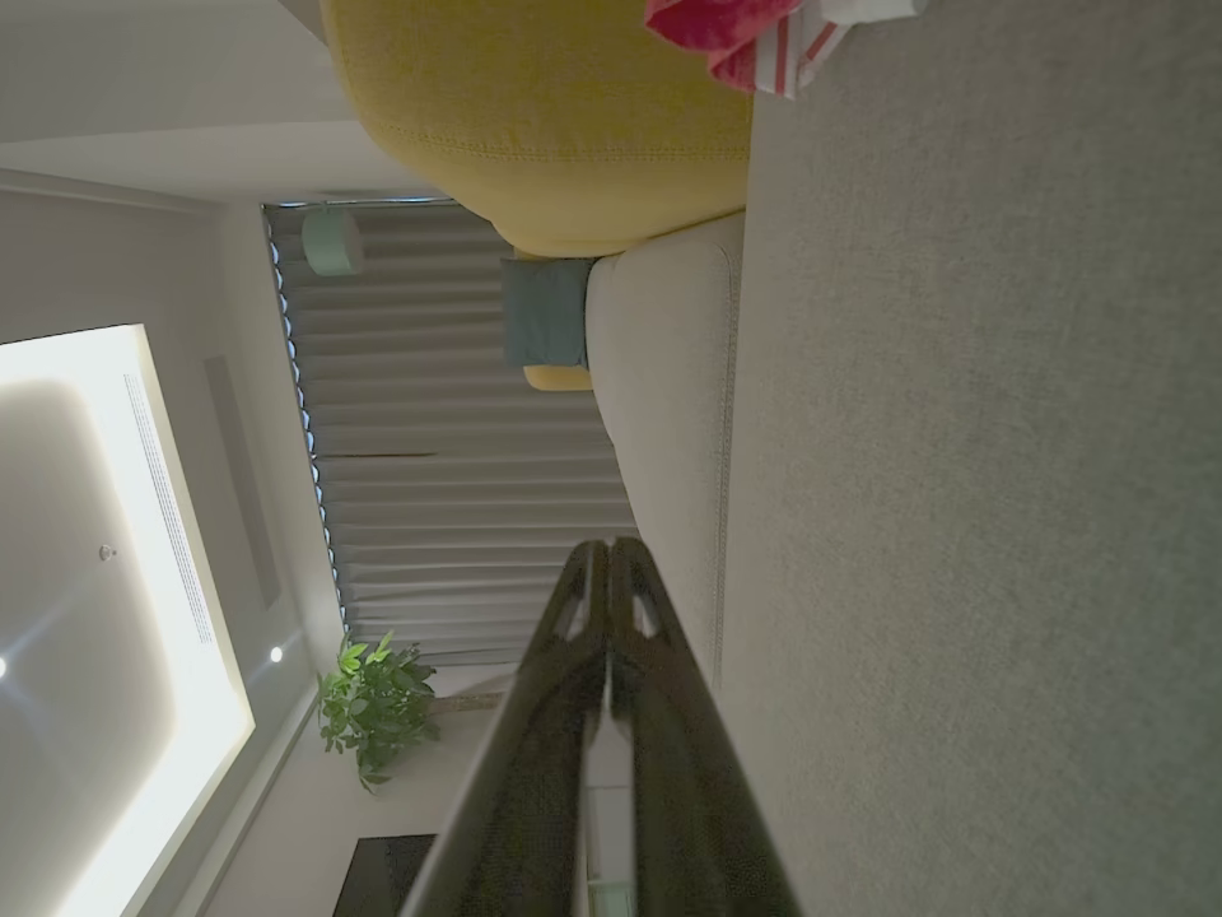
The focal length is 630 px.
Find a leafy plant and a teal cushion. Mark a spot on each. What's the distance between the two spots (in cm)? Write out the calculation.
Leafy plant: pixel (374, 692), depth ~ 353.6 cm
Teal cushion: pixel (532, 341), depth ~ 282.2 cm
Offset in the image plane ~ 203.6 cm
Depth offset = 353.6 - 282.2 = 71.4 cm
Distance = sqrt(offset in the image plane**2 + depth offset**2) = sqrt(203.6**2 + 71.4**2) = 215.8 cm
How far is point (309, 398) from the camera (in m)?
3.829
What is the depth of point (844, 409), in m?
0.235
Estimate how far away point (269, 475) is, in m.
3.963
